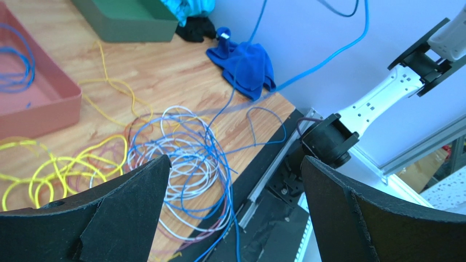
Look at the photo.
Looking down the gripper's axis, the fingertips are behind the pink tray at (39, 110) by 12 centimeters.
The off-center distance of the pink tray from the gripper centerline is 24 centimeters to the left.
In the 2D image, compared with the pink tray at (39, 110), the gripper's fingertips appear lower.
